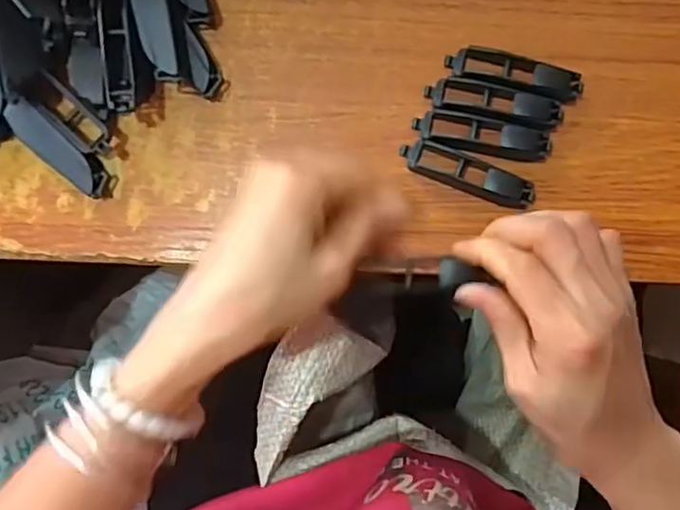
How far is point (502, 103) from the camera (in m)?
0.346
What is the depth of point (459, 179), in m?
0.345
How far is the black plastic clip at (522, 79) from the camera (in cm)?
35.3
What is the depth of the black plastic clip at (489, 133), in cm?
35.2
